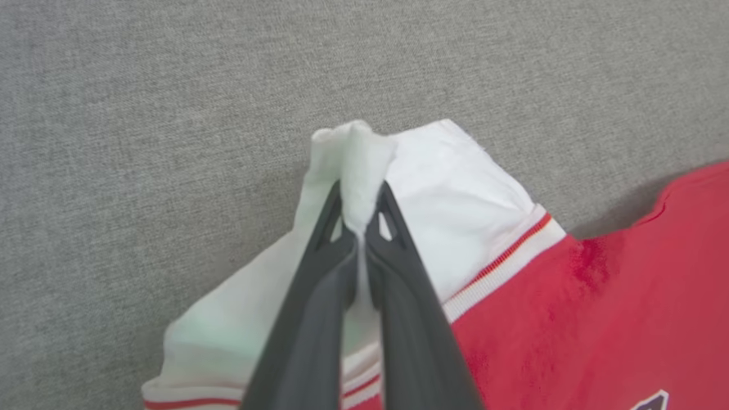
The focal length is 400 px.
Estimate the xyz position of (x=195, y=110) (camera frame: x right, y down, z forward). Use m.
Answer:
(-0.065, -0.037, 0.147)

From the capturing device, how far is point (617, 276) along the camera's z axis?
18.4cm

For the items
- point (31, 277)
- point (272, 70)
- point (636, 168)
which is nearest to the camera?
point (31, 277)

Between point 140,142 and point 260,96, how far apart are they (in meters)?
0.048

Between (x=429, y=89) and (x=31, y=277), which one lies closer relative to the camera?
(x=31, y=277)

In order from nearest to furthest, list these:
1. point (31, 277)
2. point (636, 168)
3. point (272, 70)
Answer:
point (31, 277) → point (272, 70) → point (636, 168)

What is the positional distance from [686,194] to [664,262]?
3.8cm

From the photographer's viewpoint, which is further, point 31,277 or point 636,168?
point 636,168

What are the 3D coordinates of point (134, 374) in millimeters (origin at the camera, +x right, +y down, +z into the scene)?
(-75, 56, 131)

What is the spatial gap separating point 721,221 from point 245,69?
0.251m

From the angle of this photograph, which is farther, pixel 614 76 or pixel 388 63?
pixel 614 76

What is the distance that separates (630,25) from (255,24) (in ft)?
0.686

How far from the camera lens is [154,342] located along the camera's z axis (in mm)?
134

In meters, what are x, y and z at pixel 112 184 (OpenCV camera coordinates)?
(-0.089, -0.007, 0.136)

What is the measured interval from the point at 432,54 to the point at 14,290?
185 mm

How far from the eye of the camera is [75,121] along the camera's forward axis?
13.5 cm

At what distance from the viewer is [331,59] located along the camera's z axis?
166 millimetres

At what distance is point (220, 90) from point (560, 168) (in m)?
0.156

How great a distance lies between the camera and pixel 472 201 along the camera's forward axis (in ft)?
0.480

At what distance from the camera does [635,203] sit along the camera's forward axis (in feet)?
0.651

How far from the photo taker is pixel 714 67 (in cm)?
23.5

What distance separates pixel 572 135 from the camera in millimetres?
194

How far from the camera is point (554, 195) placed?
18.6cm
